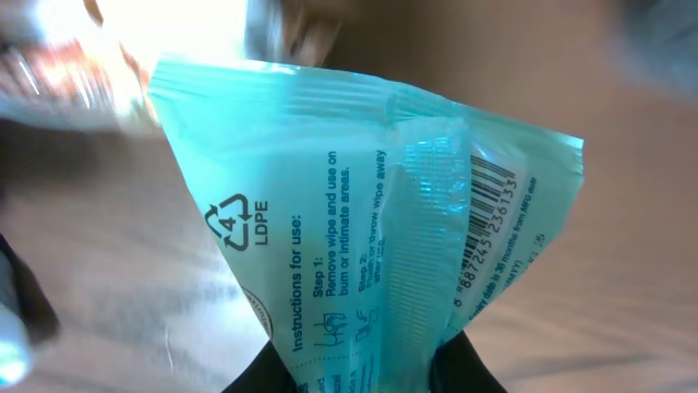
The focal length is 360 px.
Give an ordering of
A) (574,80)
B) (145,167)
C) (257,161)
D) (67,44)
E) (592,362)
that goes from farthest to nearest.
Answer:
1. (592,362)
2. (574,80)
3. (145,167)
4. (67,44)
5. (257,161)

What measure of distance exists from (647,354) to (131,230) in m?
0.311

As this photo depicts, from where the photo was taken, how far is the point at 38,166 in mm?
168

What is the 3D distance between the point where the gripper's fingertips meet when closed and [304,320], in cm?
3.8

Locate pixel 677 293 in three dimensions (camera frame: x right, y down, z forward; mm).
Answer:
(204, 60, 219)

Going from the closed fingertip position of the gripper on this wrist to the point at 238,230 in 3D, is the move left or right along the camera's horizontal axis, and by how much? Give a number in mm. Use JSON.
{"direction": "left", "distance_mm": 17}

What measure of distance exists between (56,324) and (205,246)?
0.083 metres

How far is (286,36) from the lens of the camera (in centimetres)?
17.6

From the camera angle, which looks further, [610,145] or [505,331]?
[610,145]

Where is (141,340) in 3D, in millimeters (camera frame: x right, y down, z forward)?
(-109, 74, 182)

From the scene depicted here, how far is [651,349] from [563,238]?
0.324 feet

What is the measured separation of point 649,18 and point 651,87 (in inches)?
1.50

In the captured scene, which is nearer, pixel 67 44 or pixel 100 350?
pixel 67 44

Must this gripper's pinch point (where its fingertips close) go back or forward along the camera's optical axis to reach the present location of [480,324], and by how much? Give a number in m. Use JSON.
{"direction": "forward", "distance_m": 0.102}

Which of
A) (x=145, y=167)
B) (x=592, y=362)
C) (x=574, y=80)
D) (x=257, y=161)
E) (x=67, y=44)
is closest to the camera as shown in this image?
(x=257, y=161)

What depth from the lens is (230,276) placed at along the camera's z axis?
7.30 inches

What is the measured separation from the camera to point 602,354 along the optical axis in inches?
8.55

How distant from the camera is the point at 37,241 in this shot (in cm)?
17.1

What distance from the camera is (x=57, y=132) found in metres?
0.167

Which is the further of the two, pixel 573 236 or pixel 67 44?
pixel 573 236

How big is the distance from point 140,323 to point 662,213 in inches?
11.95

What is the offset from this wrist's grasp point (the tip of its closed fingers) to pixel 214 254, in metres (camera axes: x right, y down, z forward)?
(-0.070, -0.004, 0.087)

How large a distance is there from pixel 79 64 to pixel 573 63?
0.241 metres

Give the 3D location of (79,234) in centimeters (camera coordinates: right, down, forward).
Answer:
(-13.5, 1.8, 17.3)

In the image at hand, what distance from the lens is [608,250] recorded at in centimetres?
21.0

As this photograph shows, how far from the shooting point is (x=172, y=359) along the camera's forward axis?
6.7cm

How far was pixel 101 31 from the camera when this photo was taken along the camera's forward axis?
143 millimetres
